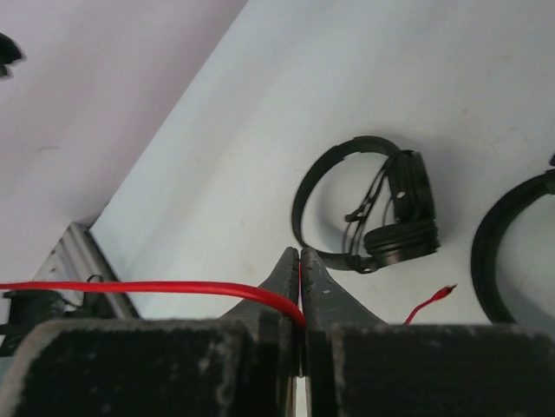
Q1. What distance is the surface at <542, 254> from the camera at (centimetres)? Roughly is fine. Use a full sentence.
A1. The surface at <542, 254> has a depth from the camera of 30 centimetres.

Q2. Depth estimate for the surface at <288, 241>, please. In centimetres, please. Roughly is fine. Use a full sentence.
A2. From where the picture was taken, the surface at <288, 241> is about 46 centimetres away.

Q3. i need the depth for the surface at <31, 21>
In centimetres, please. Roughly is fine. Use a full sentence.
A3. Along the camera's viewing axis, the surface at <31, 21> is 62 centimetres out.

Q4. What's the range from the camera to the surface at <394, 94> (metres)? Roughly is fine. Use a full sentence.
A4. Along the camera's viewing axis, the surface at <394, 94> is 0.45 metres out.

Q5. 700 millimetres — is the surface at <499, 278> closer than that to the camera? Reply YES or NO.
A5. YES

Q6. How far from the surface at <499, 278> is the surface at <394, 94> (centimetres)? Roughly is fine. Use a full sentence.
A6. The Euclidean distance from the surface at <394, 94> to the surface at <499, 278> measures 25 centimetres.

